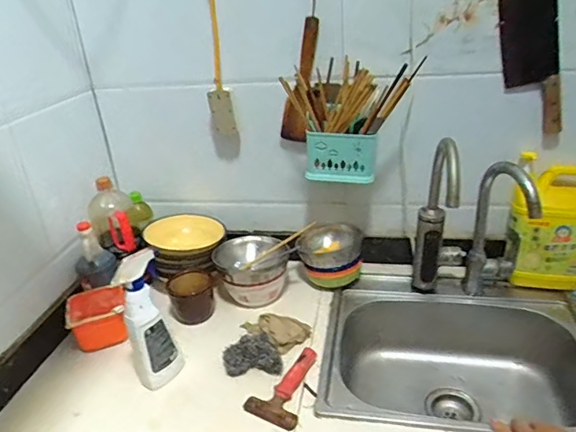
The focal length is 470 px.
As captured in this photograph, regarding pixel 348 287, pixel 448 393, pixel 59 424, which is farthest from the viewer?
pixel 348 287

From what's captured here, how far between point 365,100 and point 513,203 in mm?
398

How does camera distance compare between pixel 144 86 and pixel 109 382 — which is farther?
pixel 144 86

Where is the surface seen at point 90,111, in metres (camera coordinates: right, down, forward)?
(-0.479, -0.255, 1.141)

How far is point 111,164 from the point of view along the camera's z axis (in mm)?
1201

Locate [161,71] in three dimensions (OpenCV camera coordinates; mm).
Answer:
(-289, -329, 1073)

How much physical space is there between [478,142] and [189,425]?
96.2 centimetres

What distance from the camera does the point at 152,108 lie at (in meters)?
1.12

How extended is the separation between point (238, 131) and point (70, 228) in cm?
43.0

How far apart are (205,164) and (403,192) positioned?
0.49 meters

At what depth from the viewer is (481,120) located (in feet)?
3.71

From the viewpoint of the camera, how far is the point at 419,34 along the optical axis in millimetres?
963

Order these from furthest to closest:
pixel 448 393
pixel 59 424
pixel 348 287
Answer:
pixel 348 287, pixel 448 393, pixel 59 424

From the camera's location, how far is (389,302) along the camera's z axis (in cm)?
107.8

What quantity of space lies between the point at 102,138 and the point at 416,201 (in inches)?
31.23

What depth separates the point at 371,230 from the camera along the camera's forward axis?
1.18 metres

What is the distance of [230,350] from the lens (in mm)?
912

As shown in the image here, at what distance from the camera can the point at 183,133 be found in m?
1.14

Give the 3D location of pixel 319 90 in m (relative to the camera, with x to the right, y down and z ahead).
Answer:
(0.064, -0.256, 0.962)

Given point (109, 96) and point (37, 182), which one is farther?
point (109, 96)

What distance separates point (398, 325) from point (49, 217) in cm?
80.4

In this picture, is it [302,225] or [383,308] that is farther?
[302,225]

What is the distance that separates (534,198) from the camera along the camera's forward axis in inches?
33.53
